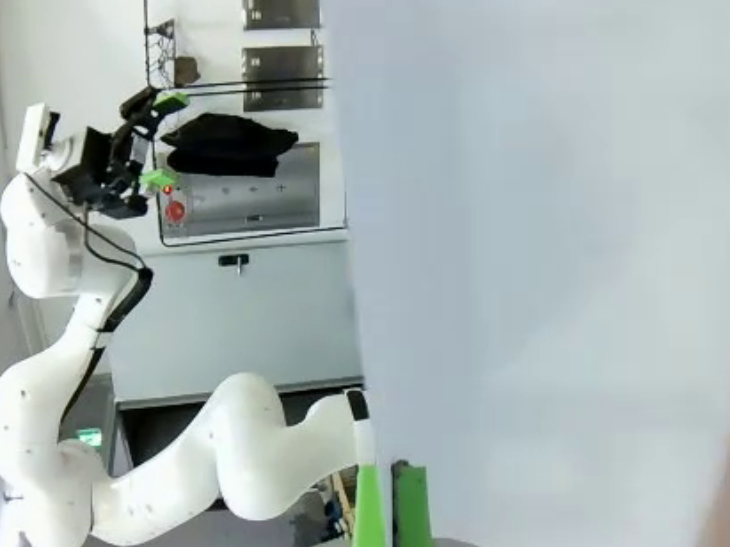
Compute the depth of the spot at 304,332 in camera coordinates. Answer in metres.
5.094 metres
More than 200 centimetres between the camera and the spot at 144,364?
yes
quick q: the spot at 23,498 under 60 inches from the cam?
yes
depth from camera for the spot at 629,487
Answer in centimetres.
18.4 centimetres
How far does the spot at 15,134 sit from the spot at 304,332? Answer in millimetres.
2720 millimetres
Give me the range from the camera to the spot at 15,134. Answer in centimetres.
405.9 centimetres
